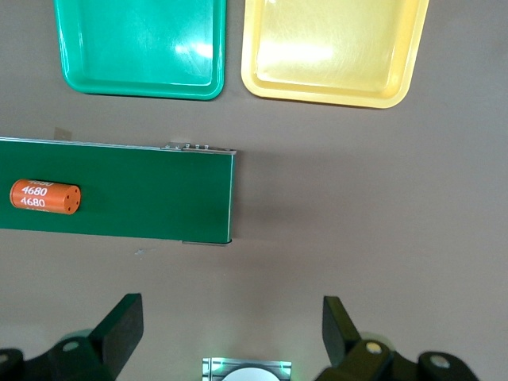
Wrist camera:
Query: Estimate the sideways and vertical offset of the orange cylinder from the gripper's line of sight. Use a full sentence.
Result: Aligning the claw with the orange cylinder in the gripper's own frame takes 13 inches left and 1 inch up.
